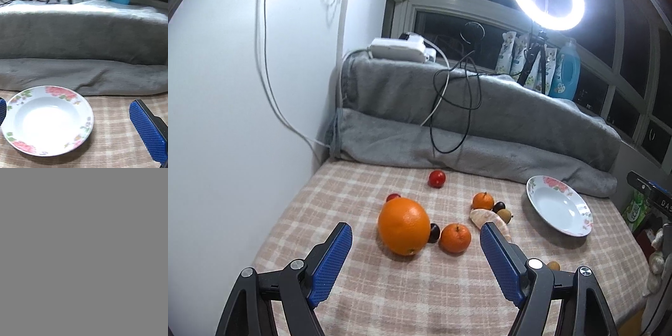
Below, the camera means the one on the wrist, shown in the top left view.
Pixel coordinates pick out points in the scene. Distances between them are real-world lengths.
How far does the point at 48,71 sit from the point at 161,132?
0.325 metres

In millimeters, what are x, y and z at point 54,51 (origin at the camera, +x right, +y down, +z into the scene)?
(-75, -82, 366)

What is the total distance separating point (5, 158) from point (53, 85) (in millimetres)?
209

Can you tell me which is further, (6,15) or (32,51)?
(32,51)

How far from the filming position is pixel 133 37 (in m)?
0.354

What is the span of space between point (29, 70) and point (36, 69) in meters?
0.019

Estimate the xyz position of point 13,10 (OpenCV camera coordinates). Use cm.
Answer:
(-17.0, -17.3, 29.9)

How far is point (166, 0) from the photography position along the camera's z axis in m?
1.005

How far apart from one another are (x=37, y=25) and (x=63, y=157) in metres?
0.294

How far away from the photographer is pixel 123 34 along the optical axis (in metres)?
0.348

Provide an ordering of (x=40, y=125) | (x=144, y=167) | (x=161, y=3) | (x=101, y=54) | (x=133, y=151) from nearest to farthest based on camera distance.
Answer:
(x=144, y=167) → (x=133, y=151) → (x=40, y=125) → (x=101, y=54) → (x=161, y=3)

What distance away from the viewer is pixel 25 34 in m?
0.332

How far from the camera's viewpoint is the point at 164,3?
1004mm

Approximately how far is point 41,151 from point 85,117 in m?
0.112

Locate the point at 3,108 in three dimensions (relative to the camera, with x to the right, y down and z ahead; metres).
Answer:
(-0.060, 0.021, 0.100)

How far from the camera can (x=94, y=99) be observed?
0.377 meters

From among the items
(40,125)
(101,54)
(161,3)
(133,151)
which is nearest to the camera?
(133,151)

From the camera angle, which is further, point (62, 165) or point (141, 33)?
point (141, 33)

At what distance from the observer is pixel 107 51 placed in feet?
1.233

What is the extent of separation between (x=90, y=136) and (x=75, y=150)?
0.151 feet

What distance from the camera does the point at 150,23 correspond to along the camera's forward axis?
33.2cm

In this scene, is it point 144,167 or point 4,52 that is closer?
point 144,167

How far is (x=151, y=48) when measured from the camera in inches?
14.74
